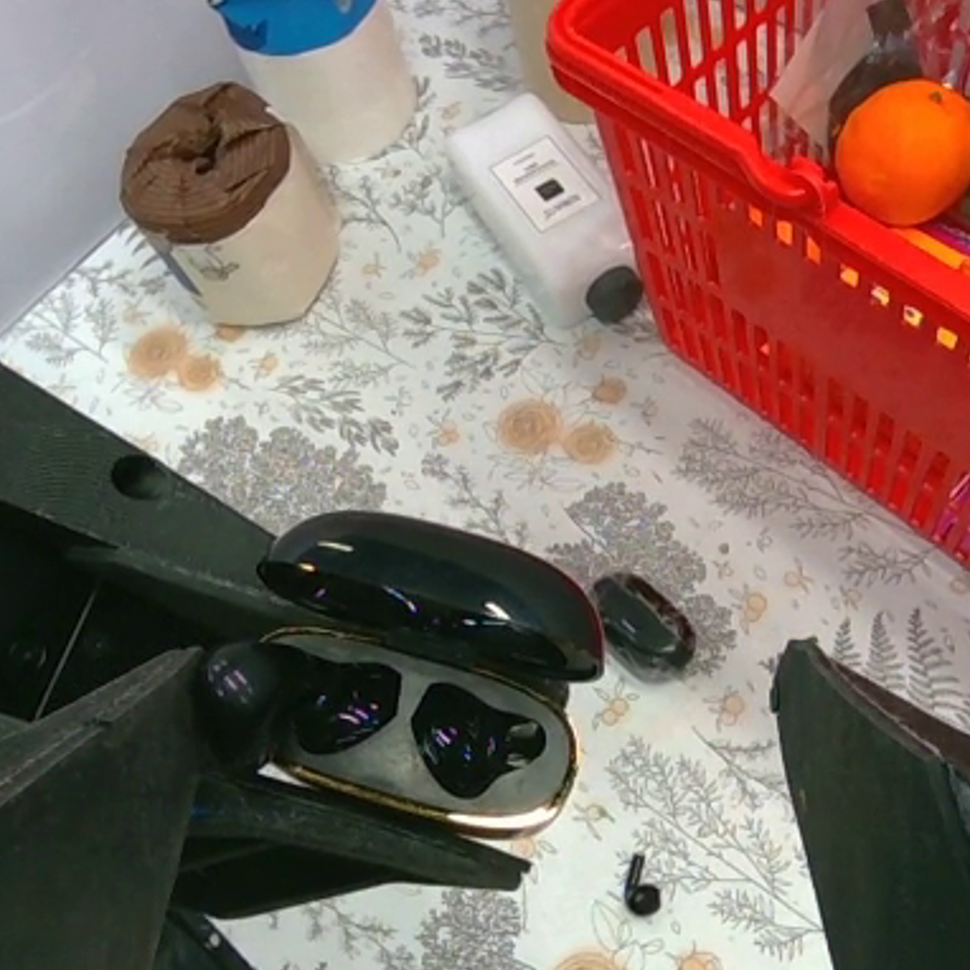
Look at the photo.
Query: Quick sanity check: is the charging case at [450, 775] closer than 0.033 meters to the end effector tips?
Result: Yes.
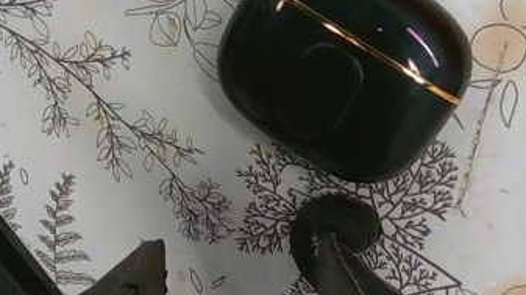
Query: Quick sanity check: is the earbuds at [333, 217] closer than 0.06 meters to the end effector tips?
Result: Yes.
